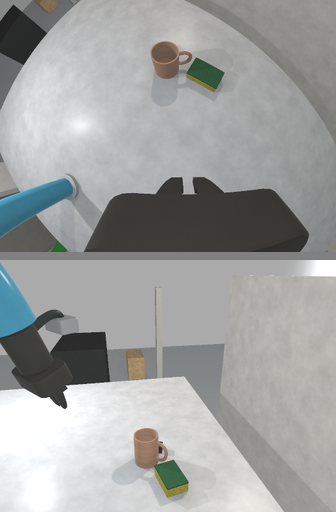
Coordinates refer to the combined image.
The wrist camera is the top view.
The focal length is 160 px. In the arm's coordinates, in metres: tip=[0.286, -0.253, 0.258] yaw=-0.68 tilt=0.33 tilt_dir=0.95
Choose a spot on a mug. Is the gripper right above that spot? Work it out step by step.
Mug: at (166, 56)
Going straight down, the gripper lands at: (179, 153)
Offset right in the picture ~ -0.037 m
Offset up in the picture ~ 0.284 m
Picture right, in the arm's axes = (cos(yaw), sin(yaw)) = (cos(-0.68), sin(-0.68)) = (0.778, -0.629)
Picture up, in the arm's axes = (-sin(yaw), cos(yaw)) = (0.629, 0.778)
Move = offset right * picture right + offset up * picture up = -0.037 * (0.778, -0.629) + 0.284 * (0.629, 0.778) = (0.150, 0.244) m
Goal = tip + move = (0.286, -0.253) + (0.150, 0.244) = (0.436, -0.009) m
Distance to move = sqrt(0.150**2 + 0.244**2) = 0.286 m
Lined up (within 0.02 m)? 0.286 >= 0.02, so no
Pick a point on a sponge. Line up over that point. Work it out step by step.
Sponge: at (205, 75)
Going straight down, the gripper lands at: (179, 153)
Offset right in the picture ~ 0.071 m
Offset up in the picture ~ 0.216 m
Picture right, in the arm's axes = (cos(yaw), sin(yaw)) = (cos(-0.68), sin(-0.68)) = (0.778, -0.629)
Picture up, in the arm's axes = (-sin(yaw), cos(yaw)) = (0.629, 0.778)
Move = offset right * picture right + offset up * picture up = 0.071 * (0.778, -0.629) + 0.216 * (0.629, 0.778) = (0.191, 0.123) m
Goal = tip + move = (0.286, -0.253) + (0.191, 0.123) = (0.477, -0.130) m
Distance to move = sqrt(0.191**2 + 0.123**2) = 0.227 m
Lined up before moving (within 0.02 m)? 0.227 >= 0.02, so no
